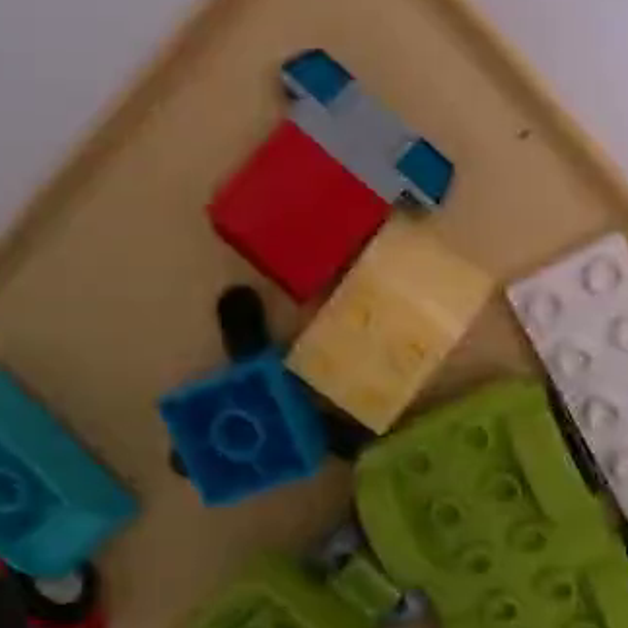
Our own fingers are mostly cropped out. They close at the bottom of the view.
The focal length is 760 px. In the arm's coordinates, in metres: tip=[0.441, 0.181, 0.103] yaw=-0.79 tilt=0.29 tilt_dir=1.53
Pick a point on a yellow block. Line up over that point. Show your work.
Yellow block: pixel (409, 298)
Spot straight below the gripper: (482, 357)
Gap right in the image ≈ -0.017 m
Gap up in the image ≈ 0.020 m
Image right, in the arm's axes = (cos(yaw), sin(yaw)) = (cos(-0.79), sin(-0.79)) = (0.704, -0.710)
Image up, in the arm's axes = (-sin(yaw), cos(yaw)) = (0.710, 0.704)
Move = gap right × image right + gap up × image up = -0.017 × (0.704, -0.710) + 0.020 × (0.710, 0.704) = (0.002, 0.026) m
Target = tip + move = (0.441, 0.181) + (0.002, 0.026) = (0.443, 0.207) m
Distance to move = √(0.002² + 0.026²) = 0.026 m
Lined up before moving (within 0.02 m)? 0.026 ≥ 0.02, so no
